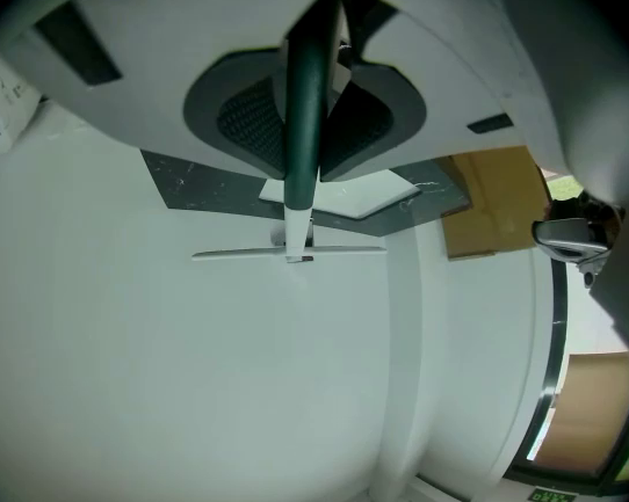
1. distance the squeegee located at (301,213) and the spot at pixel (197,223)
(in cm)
Around 55.3 cm.
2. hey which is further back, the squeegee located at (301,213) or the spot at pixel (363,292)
The spot at pixel (363,292).
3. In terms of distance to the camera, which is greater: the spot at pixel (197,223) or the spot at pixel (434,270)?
The spot at pixel (434,270).
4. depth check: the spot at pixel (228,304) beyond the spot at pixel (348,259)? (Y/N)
N.
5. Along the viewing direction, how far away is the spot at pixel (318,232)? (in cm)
Around 77.3 cm.
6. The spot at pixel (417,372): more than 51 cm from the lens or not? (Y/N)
Y.
